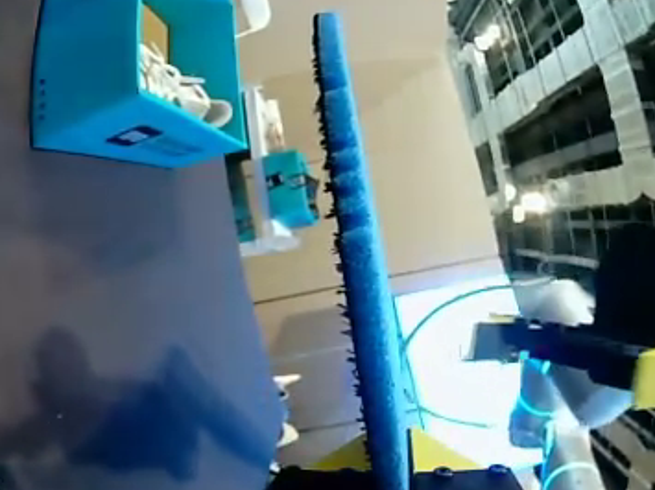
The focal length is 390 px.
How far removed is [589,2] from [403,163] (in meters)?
3.715

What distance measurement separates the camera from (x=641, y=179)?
3.341 meters

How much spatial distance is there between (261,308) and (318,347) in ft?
1.392

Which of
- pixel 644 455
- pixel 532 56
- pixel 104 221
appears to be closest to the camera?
pixel 104 221

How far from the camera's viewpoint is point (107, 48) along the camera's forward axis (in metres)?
0.283

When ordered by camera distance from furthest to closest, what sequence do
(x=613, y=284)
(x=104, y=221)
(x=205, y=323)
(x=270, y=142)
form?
(x=270, y=142), (x=205, y=323), (x=104, y=221), (x=613, y=284)

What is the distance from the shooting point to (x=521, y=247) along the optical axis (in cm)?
636.6

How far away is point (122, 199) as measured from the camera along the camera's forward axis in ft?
1.554

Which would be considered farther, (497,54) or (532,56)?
(497,54)

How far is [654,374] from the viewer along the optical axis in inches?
3.98

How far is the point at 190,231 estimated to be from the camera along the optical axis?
0.691 metres

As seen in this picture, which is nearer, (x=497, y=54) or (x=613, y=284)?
(x=613, y=284)

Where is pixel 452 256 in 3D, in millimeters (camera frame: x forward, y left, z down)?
(2277, -755, 68)

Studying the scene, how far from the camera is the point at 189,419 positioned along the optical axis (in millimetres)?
515

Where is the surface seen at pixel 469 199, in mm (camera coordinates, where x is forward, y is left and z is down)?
(2324, -879, -295)

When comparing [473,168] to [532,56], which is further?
[532,56]

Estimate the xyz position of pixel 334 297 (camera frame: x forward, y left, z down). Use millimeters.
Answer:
(2319, -42, 312)

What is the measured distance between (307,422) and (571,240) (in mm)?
4860

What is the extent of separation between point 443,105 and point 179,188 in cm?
222.2

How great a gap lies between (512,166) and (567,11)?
10.006ft

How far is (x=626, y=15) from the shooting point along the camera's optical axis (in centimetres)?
278.3

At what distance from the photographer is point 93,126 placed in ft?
1.045

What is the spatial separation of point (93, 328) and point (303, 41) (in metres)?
2.485
